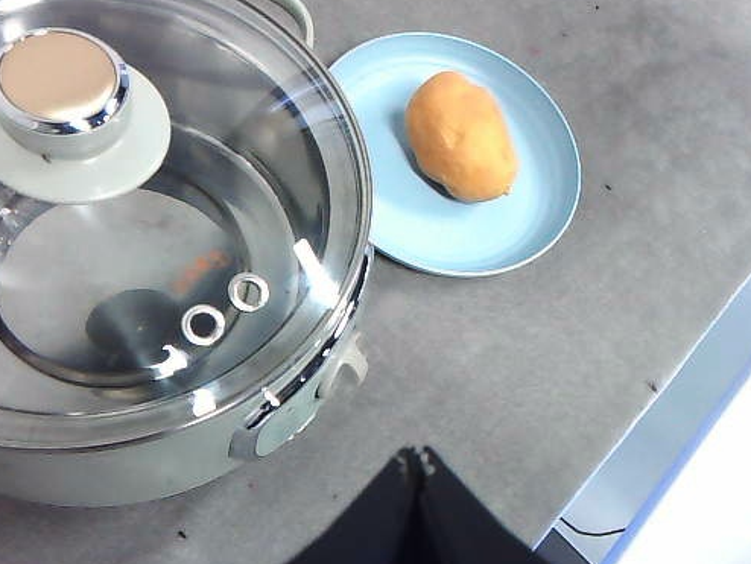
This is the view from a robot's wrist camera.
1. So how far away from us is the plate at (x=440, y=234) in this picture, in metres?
0.478 metres.
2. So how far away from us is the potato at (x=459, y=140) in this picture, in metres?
0.451 metres.
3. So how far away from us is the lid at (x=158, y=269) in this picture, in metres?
0.377 metres.
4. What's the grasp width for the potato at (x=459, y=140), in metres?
0.063 metres.
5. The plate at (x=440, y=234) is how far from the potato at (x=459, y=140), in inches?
2.6 inches.
